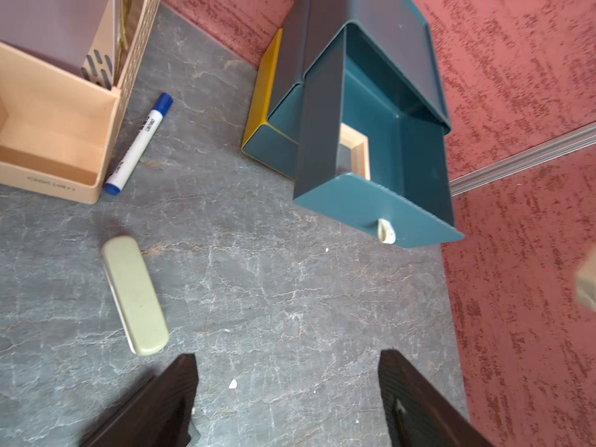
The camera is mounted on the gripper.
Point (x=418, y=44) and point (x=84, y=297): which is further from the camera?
Point (x=418, y=44).
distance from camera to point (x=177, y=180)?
Around 313 millimeters.
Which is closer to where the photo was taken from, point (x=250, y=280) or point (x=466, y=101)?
Point (x=250, y=280).
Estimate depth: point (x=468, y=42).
Around 442 millimeters.
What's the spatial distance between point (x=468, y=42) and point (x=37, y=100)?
Around 601 millimeters.
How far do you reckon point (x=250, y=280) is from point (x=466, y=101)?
Around 569 millimeters.
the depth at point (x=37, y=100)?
Around 205 millimeters.
